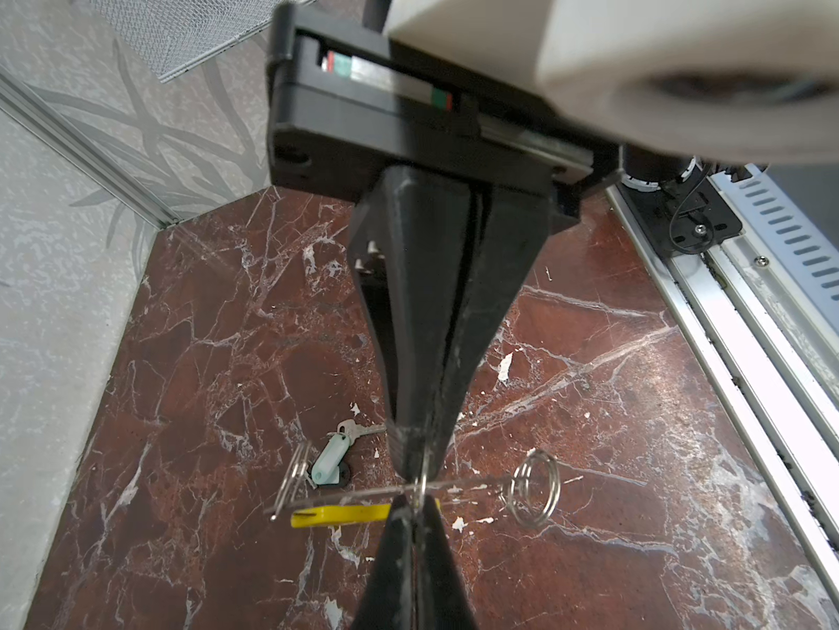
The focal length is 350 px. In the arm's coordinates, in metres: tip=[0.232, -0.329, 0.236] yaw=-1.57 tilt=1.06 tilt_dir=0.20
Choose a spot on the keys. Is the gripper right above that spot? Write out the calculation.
Keys: pixel (332, 455)
Going straight down, the gripper lands at: (509, 538)
Error right in the picture ≈ -0.160 m
Error up in the picture ≈ 0.067 m
Picture right, in the arm's axes = (cos(yaw), sin(yaw)) = (cos(-1.57), sin(-1.57)) = (0.001, -1.000)
Picture up, in the arm's axes = (-sin(yaw), cos(yaw)) = (1.000, 0.001)
Move = error right × picture right + error up × picture up = -0.160 × (0.001, -1.000) + 0.067 × (1.000, 0.001) = (0.067, 0.160) m
Target = tip + move = (0.232, -0.329) + (0.067, 0.160) = (0.299, -0.169) m
Distance to move = √(0.067² + 0.160²) = 0.173 m
Lined up (within 0.02 m)? 0.173 ≥ 0.02, so no
